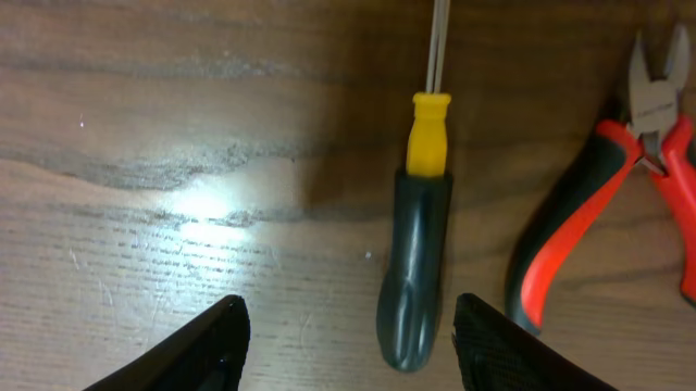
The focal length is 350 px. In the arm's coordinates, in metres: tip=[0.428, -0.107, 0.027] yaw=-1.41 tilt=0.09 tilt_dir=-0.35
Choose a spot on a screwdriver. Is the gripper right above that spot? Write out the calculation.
Screwdriver: pixel (419, 261)
Spot straight below the gripper: (340, 253)
Offset right in the picture ≈ 0.025 m
Offset up in the picture ≈ 0.006 m (as if seen from straight overhead; perspective puts the point's pixel below the landing spot)
Picture right, in the arm's axes = (cos(yaw), sin(yaw)) = (cos(-1.41), sin(-1.41)) = (0.160, -0.987)
Picture up, in the arm's axes = (-sin(yaw), cos(yaw)) = (0.987, 0.160)
Move = offset right × picture right + offset up × picture up = 0.025 × (0.160, -0.987) + 0.006 × (0.987, 0.160) = (0.010, -0.024) m
New position = tip + move = (0.428, -0.107) + (0.010, -0.024) = (0.438, -0.131) m
Length of the move = √(0.010² + (-0.024)²) = 0.026 m
Lined up (within 0.02 m)? 0.026 ≥ 0.02, so no
